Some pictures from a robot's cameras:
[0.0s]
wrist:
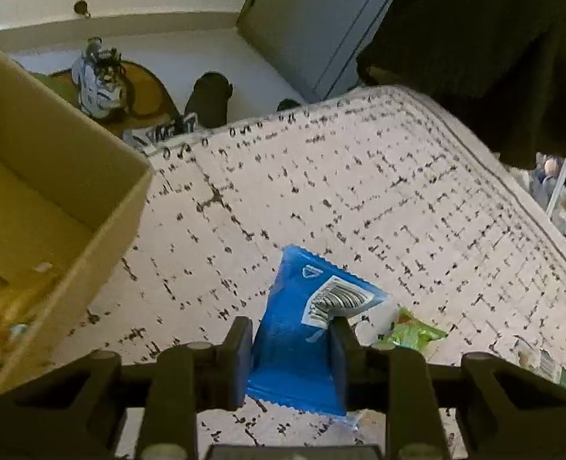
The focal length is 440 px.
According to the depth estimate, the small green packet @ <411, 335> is 313 mm from the camera.
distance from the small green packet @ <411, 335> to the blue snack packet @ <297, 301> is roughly 206 mm
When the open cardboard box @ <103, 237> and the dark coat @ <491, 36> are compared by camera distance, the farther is the dark coat.
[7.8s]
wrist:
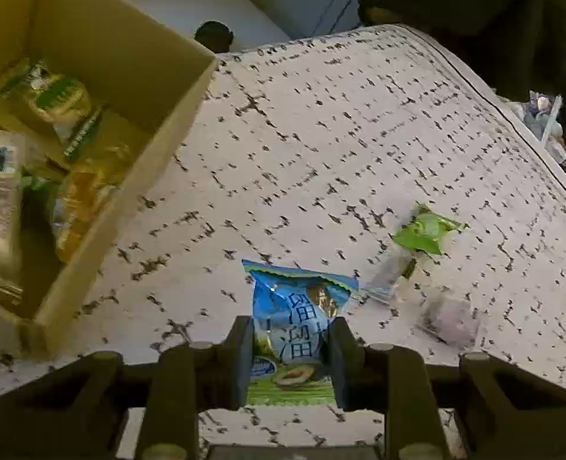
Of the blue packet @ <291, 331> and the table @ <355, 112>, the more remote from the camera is the table.
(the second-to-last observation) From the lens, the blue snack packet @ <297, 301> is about 138 mm away.
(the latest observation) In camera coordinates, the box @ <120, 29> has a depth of 248 mm.
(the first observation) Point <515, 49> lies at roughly 498 mm from the camera.
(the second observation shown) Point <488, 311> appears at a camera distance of 353 mm.
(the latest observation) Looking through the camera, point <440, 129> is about 482 mm away.
